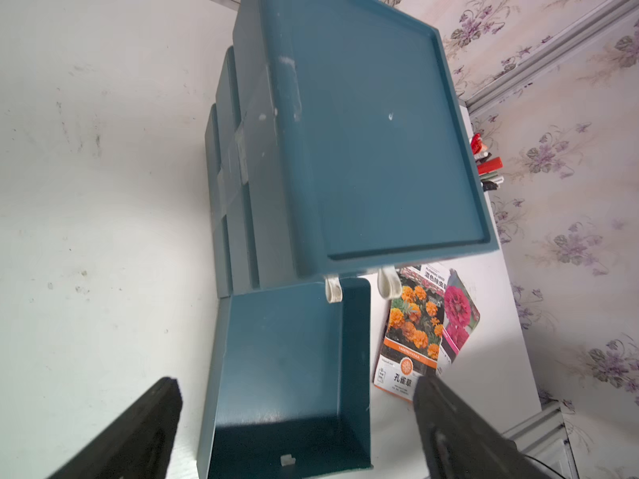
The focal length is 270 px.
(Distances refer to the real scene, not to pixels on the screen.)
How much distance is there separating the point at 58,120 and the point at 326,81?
30.3cm

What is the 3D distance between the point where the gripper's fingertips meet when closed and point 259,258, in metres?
0.11

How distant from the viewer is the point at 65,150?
0.882ft

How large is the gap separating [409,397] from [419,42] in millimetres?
449

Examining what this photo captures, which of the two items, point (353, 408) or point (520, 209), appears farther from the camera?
point (520, 209)

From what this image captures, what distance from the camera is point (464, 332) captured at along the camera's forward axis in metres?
0.54

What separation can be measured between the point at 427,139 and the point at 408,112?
2.6cm

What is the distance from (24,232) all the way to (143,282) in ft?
0.37

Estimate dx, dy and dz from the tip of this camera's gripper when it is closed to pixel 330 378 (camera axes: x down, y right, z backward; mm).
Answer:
(130, 21, -279)

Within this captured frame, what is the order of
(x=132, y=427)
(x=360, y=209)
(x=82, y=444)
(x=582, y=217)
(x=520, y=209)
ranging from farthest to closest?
(x=520, y=209) > (x=582, y=217) > (x=82, y=444) > (x=360, y=209) > (x=132, y=427)

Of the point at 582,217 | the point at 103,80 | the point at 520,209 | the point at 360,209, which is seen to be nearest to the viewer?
the point at 360,209

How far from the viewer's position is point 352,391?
0.36 m

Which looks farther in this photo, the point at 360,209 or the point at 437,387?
the point at 360,209

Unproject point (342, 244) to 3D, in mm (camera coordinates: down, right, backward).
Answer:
(3, 12, -158)

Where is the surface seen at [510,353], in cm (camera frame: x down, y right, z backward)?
(23.1, 40.9, -61.2)

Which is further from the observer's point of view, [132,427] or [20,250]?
[20,250]

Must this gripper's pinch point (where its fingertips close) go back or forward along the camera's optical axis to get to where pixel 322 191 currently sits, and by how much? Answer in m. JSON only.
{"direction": "forward", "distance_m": 0.064}

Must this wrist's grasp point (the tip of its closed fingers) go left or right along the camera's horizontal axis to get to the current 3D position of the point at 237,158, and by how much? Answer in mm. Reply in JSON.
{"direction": "left", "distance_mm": 64}

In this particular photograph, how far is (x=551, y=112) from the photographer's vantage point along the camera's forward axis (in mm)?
703

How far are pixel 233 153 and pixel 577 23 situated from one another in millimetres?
855

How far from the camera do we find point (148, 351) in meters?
0.27

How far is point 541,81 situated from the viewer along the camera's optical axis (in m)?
0.72

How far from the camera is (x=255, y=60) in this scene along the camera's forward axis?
0.611ft

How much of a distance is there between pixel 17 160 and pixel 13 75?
91 mm

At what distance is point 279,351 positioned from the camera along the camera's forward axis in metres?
0.34

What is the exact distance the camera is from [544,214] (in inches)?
28.10

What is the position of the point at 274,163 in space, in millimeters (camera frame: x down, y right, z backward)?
(-45, -29, -167)
